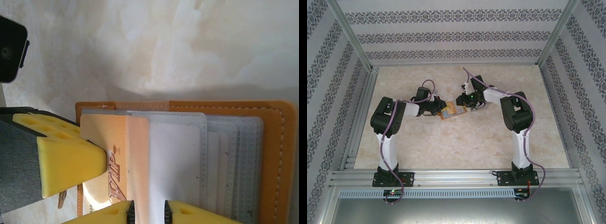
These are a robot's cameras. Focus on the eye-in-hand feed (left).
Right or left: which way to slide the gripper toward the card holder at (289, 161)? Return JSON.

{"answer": "right"}

